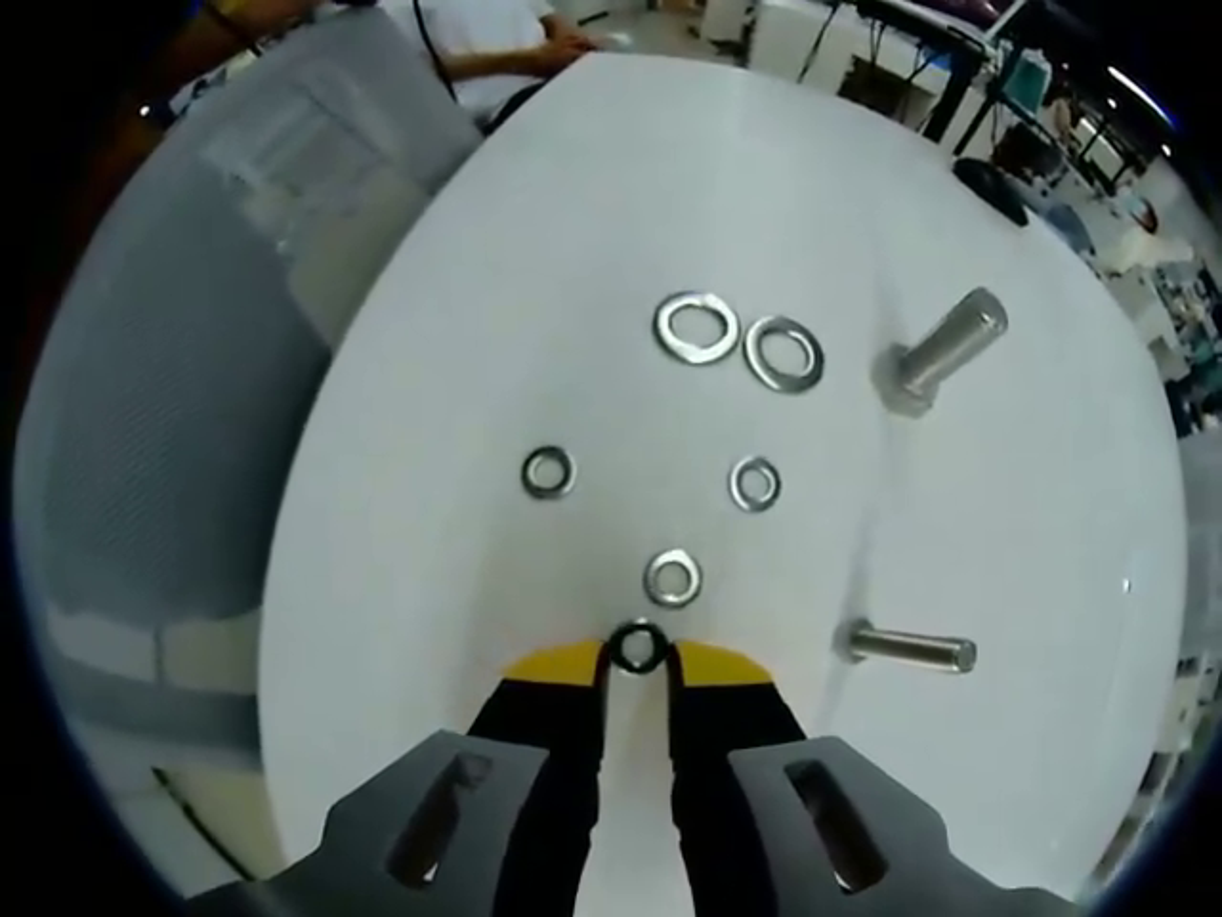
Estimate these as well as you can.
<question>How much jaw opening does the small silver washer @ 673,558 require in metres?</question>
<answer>About 0.019 m</answer>
